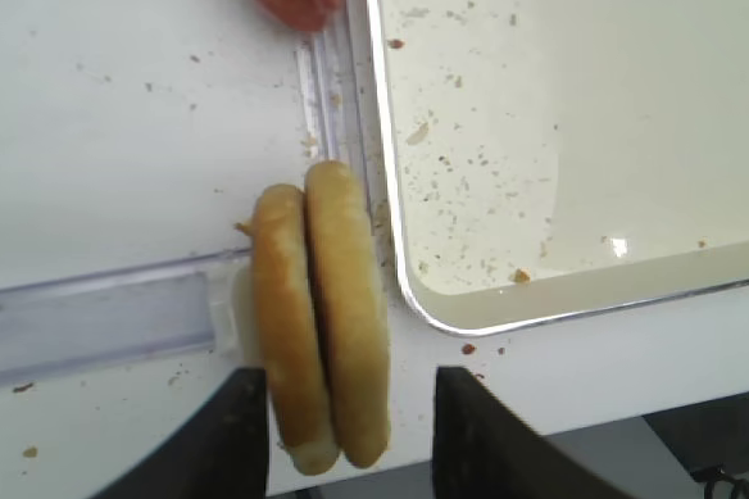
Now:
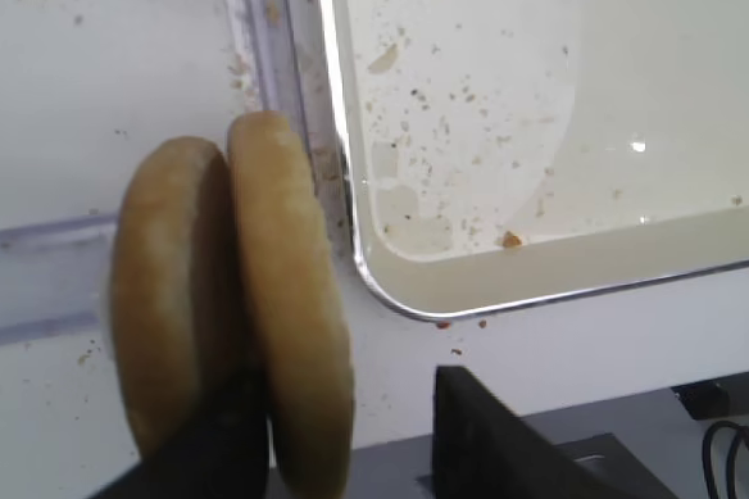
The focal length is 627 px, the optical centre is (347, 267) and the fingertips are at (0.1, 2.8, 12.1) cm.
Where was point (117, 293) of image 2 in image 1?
[258, 278]
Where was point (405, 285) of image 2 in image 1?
[438, 309]
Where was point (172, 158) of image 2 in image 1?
[282, 192]
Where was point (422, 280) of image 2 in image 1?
[451, 306]
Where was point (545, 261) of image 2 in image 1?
[550, 290]
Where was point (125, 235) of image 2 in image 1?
[260, 240]
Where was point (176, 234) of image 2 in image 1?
[296, 238]
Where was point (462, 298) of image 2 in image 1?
[484, 320]
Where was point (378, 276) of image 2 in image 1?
[416, 296]
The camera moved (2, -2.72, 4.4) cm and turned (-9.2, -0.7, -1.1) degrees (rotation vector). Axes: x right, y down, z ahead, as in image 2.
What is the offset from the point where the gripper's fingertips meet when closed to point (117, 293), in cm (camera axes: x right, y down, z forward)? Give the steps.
Same point in image 1: (258, 278)
Lens distortion: small
Corrected for the turn = (258, 278) rotated by (9.2, 0.7, 1.1) degrees = (266, 175)
Disparity in x = 266 - 117 = 149 px
Pixels from centre = 266 - 347 = -81 px
Depth = (focal length · move right - pixels from centre · move ahead) / disparity = (627 · 2 - (-81) · 4.4) / 149 = (1254 - (-356.4)) / 149 = 1610.4 / 149 = 10.8 cm
Right of the camera = (x - centre x) · depth / focal length = (117 - 347) · 10.8 / 627 = -4.0 cm
Down from the camera = (y - centre y) · depth / focal length = (293 - 267) · 10.8 / 627 = 0.4 cm
From the fingertips = (right, down, depth) - fingertips = (-4.0, 0.4, 10.8) - (0.1, 2.8, 12.1) = (-4.1, -2.4, -1.3) cm
Between the fingers? no
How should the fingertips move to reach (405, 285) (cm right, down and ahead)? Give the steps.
Same point in image 1: (438, 309)
Lens distortion: small
Corrected for the turn = (438, 309) rotated by (9.2, 0.7, 1.1) degrees = (446, 210)
Disparity in y = 210 - 285 = -75 px
Pixels from centre = 210 - 267 = -57 px
Depth = (focal length · move down - pixels from centre · move ahead) / disparity = (627 · (-2.72) - (-57) · 4.4) / (-75) = (-1705.44 - (-250.8)) / (-75) = -1454.64 / (-75) = 19.4 cm
Right of the camera = (x - centre x) · depth / focal length = (405 - 347) · 19.4 / 627 = 1.8 cm
Down from the camera = (y - centre y) · depth / focal length = (285 - 267) · 19.4 / 627 = 0.6 cm
From the fingertips = (right, down, depth) - fingertips = (1.8, 0.6, 19.4) - (0.1, 2.8, 12.1) = (1.7, -2.2, 7.3) cm
Between the fingers? no
